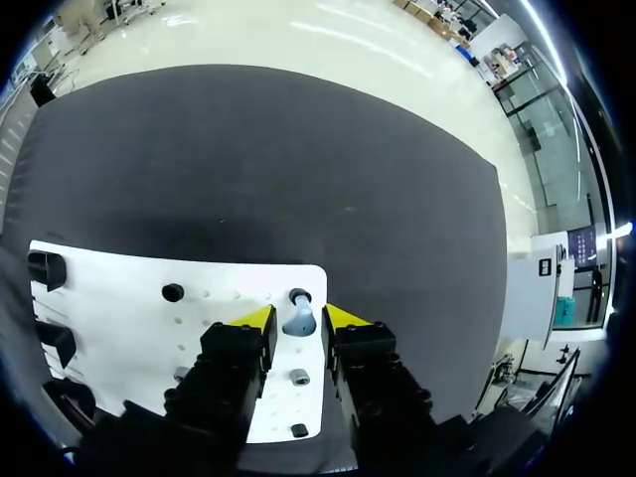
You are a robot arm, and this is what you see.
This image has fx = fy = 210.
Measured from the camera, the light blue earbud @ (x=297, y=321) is 97 mm away.
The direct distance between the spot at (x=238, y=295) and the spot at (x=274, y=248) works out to 39 mm.
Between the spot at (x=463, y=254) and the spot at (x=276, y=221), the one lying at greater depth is the spot at (x=463, y=254).
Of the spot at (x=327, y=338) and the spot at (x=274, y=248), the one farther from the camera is the spot at (x=274, y=248).
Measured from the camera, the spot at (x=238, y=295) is 123 mm away.
